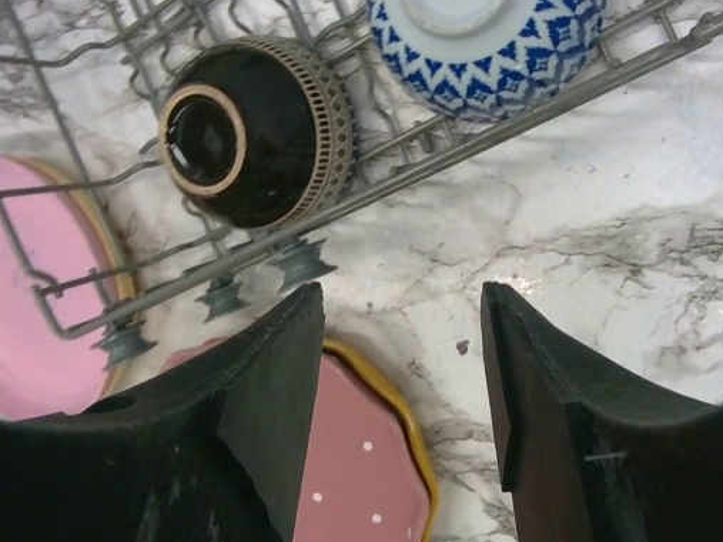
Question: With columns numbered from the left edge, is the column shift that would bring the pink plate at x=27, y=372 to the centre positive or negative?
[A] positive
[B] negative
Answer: A

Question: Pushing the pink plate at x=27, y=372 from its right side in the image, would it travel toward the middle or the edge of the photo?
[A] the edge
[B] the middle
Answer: A

